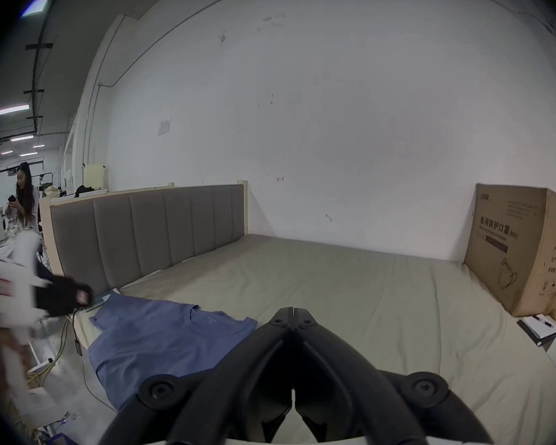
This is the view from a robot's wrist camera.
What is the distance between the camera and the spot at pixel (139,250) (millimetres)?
651 millimetres
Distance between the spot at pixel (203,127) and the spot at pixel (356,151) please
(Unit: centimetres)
126 centimetres
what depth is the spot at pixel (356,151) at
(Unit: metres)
1.01 metres
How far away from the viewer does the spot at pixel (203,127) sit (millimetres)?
1469 millimetres
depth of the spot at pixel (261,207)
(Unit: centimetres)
134 centimetres
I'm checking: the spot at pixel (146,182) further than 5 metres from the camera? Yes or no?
no
